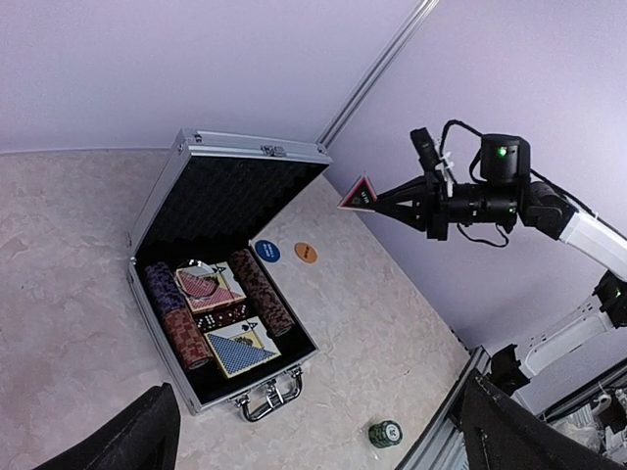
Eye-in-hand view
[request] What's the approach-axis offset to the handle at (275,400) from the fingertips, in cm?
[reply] 21.1 cm.
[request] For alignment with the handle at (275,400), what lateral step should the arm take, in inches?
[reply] It's 2.0 in to the left.
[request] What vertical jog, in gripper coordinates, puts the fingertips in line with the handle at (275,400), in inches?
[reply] Shift 11.1 in down.
